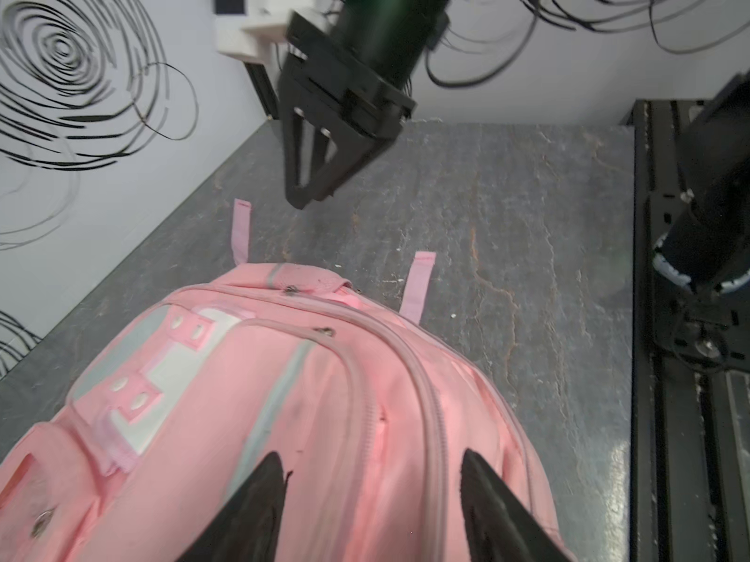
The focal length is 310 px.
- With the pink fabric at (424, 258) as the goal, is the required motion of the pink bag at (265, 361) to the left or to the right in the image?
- Right
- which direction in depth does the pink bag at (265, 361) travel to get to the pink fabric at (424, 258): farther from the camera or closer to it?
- Farther
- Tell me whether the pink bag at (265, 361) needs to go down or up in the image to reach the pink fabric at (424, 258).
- Up
